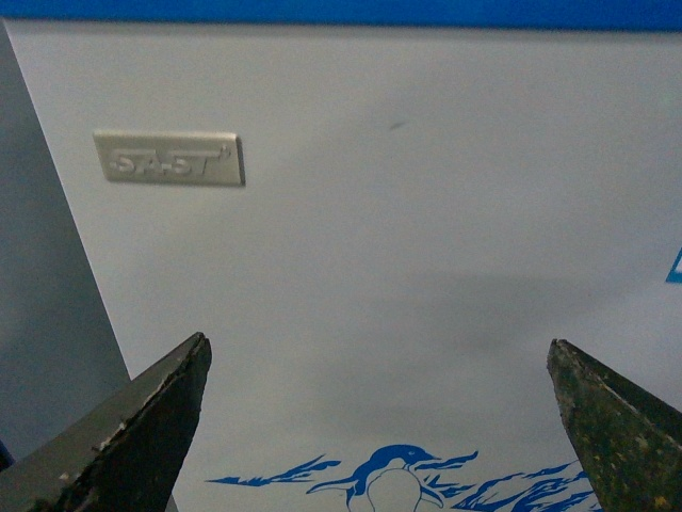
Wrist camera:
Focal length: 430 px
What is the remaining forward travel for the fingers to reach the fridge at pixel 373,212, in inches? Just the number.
4.8

